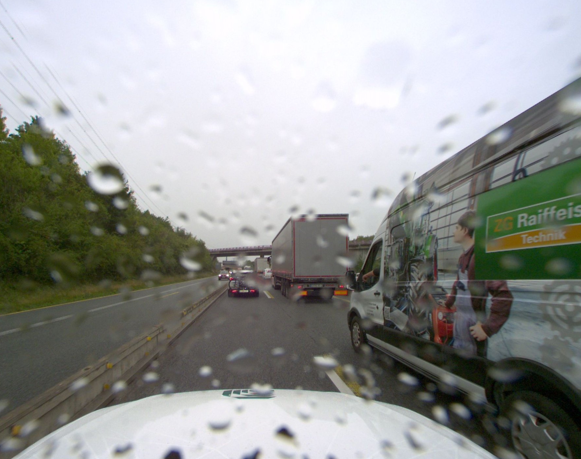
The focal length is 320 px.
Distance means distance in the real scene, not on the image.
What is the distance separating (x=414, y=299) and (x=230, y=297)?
560 inches

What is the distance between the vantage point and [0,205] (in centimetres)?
1886

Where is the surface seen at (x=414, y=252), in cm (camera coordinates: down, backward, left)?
(30, -393, -139)

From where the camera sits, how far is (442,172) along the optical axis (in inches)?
143

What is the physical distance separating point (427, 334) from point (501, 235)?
1.40 metres

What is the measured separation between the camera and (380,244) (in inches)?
208

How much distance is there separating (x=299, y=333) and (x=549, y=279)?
585cm

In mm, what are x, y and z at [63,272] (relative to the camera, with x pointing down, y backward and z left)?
(2913, -19968, 15951)

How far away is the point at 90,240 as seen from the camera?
23.3 m

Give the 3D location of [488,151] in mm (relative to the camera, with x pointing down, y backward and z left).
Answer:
(-602, -2987, -1582)

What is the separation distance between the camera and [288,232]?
1434 cm

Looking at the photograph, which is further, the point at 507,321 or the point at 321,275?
the point at 321,275

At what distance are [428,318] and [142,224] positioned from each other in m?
48.0

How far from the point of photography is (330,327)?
8210 mm

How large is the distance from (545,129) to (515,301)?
1145 mm

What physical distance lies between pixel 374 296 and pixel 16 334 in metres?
8.51

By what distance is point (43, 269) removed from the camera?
58.8ft

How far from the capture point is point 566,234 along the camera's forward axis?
219 cm

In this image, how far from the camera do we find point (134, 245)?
1509 inches

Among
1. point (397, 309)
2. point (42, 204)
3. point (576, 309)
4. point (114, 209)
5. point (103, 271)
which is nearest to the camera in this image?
point (576, 309)

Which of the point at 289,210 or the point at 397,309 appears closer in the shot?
the point at 397,309

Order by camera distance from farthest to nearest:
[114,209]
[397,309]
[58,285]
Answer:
[114,209] > [58,285] > [397,309]

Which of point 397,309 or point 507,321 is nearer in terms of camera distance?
point 507,321
